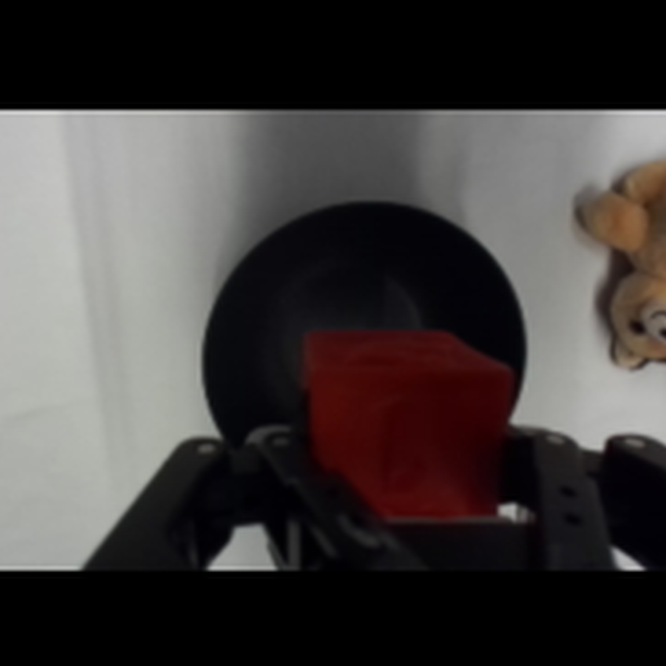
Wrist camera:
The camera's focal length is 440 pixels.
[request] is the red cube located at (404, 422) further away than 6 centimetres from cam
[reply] Yes.
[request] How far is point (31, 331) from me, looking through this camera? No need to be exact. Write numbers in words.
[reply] Twenty-eight centimetres.
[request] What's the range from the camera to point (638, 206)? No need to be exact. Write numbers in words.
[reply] Twenty-seven centimetres.
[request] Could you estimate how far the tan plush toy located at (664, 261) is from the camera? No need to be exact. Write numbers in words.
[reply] Twenty-six centimetres.
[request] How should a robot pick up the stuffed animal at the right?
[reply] Grip it gently around its soft body and lift it without tugging on its limbs.
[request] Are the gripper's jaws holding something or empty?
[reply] The jaws are holding a red block.
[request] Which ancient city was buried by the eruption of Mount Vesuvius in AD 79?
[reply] Pompeii was buried by that eruption.
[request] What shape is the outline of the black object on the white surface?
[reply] Its outline is round.
